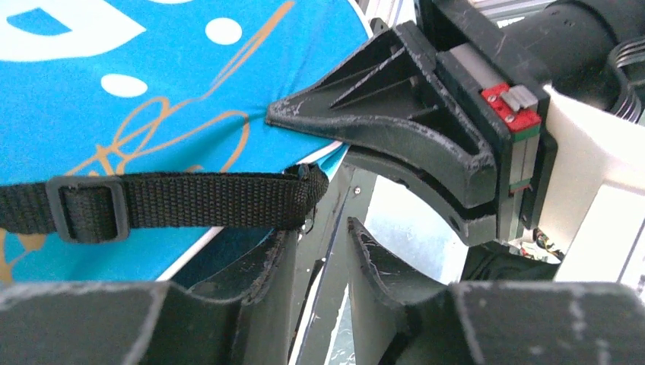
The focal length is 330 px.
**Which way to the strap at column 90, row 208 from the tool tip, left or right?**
left

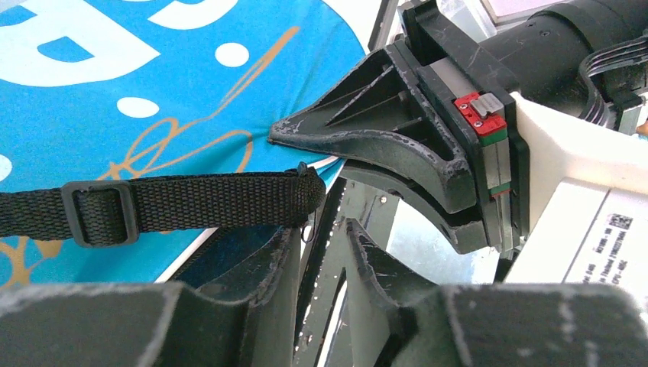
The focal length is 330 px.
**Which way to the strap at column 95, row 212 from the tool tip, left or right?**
left

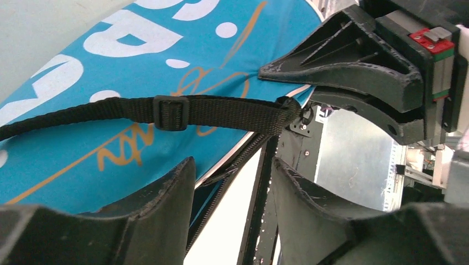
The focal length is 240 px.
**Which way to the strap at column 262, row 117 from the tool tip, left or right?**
right

